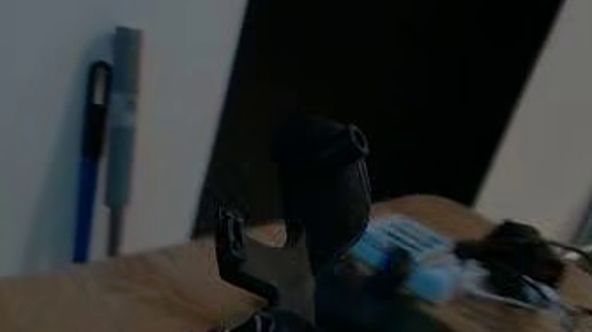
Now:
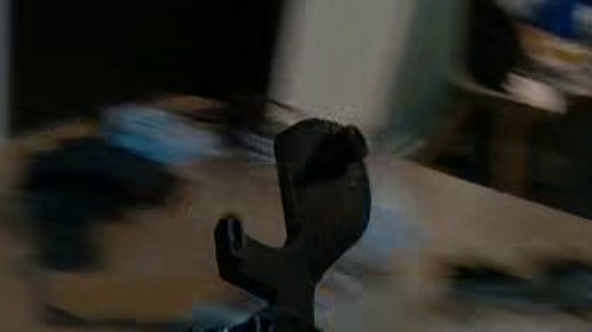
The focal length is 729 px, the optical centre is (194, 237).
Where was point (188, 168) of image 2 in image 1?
[461, 313]
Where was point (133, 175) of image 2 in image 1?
out of view
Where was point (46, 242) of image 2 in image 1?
out of view
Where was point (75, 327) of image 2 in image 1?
out of view
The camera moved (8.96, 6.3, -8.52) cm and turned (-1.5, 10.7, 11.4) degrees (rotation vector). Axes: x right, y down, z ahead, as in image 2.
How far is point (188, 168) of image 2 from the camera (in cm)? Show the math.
Match in image 1: (461, 313)
Lens distortion: small
Corrected for the turn = (461, 313) rotated by (1.5, -10.7, -11.4) degrees = (323, 252)
Parallax in x = 323 - 188 = 135 px
Pixels from centre = 323 - 194 = 129 px
Depth = (focal length * move right - pixels from centre * move ahead) / parallax = (729 * 8.96 - 129 * (-8.52)) / 135 = (6531.84 - (-1099.08)) / 135 = 7630.92 / 135 = 56.5 cm
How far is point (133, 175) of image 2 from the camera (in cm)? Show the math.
Match in image 1: out of view, so can't triangulate
Estimated depth ≈ 44.4 cm
